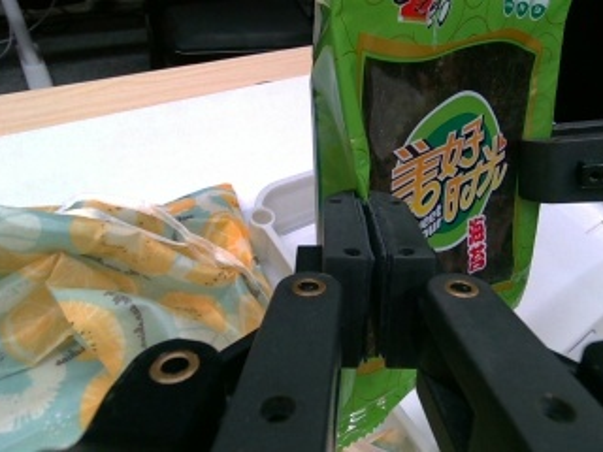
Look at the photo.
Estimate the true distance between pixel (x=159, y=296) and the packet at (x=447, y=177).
15.2 centimetres
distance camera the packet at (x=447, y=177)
12.3 centimetres
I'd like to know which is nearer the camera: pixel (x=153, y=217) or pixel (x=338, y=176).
pixel (x=338, y=176)
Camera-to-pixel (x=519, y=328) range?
6.1 centimetres
